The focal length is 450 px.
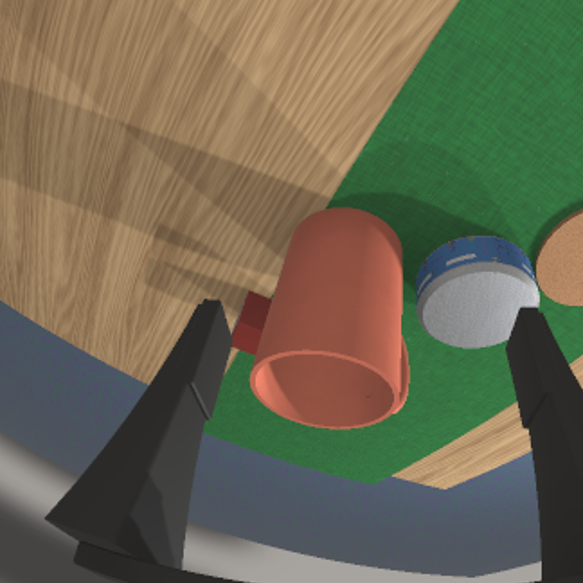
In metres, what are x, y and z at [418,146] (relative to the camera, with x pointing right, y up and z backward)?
(0.072, 0.083, -0.240)

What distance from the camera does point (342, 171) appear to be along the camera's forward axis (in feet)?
0.87

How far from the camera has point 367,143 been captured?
0.807 feet

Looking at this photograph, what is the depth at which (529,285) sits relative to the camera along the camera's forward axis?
25.5cm

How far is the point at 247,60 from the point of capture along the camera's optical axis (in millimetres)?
224

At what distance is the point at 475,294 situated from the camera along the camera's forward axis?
26.8 centimetres

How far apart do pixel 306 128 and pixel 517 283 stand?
0.16m

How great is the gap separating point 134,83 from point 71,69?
5.1 centimetres

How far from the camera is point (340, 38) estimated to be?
20.5 centimetres

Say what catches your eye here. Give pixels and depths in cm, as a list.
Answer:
- can (474, 290): 26.6 cm
- mug (339, 319): 21.8 cm
- cube (251, 322): 33.7 cm

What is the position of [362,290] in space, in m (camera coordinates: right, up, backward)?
(0.037, 0.000, -0.234)

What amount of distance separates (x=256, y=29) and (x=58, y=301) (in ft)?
1.17

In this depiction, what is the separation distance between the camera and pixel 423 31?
0.631ft

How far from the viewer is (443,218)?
273 millimetres

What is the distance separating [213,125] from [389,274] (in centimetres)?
14.0
